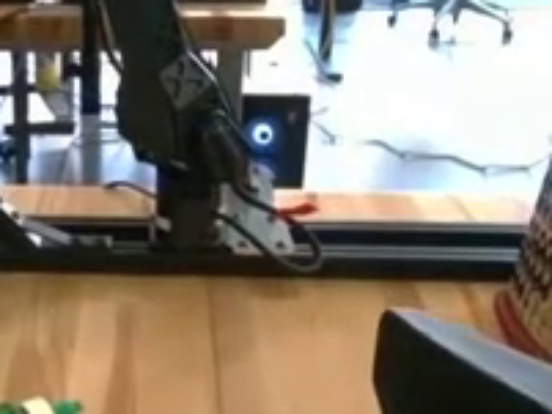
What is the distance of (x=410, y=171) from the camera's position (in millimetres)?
3167

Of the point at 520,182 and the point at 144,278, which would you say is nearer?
the point at 144,278

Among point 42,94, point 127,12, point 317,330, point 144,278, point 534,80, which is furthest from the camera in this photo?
point 534,80

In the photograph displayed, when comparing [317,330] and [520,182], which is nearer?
[317,330]

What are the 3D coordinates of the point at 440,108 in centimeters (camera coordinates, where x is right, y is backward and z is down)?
(61.7, -379.0, -39.0)

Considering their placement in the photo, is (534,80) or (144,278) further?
(534,80)

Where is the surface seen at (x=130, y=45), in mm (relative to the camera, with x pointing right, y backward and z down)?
(-105, -642, -117)

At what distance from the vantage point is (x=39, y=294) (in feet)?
2.267

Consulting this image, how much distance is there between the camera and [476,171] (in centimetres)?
319.4

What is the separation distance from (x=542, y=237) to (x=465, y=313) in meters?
0.084

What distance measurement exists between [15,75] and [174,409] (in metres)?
2.338

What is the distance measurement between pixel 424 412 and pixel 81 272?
0.653 meters

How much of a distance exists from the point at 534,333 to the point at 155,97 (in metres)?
0.313

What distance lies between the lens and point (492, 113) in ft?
12.272

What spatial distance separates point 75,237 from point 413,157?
2.617m

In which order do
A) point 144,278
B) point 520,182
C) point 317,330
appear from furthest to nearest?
point 520,182 > point 144,278 > point 317,330

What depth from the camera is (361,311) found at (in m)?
0.715

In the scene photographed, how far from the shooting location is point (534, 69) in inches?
170.05

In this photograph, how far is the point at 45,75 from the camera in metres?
2.816

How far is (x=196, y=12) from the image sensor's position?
1.687 meters

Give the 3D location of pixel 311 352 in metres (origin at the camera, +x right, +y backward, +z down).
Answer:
(0.021, -0.654, 0.102)

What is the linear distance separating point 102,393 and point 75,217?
244 mm

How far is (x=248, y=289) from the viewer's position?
732 millimetres
